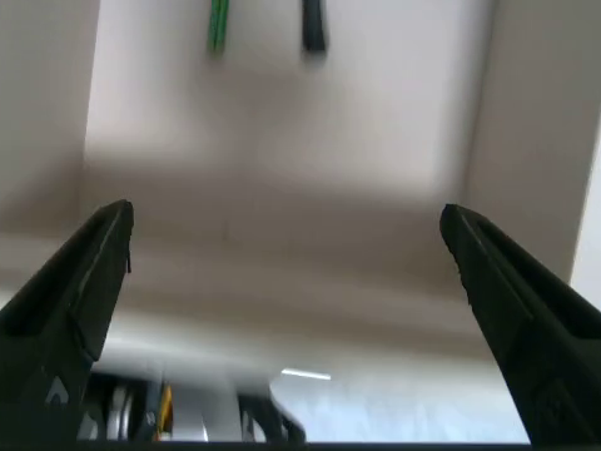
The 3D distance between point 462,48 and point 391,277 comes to 21 cm.
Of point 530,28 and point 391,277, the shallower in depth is point 530,28.
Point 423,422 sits 78 cm from the camera.
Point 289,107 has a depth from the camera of 35 cm.
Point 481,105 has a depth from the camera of 35 cm.
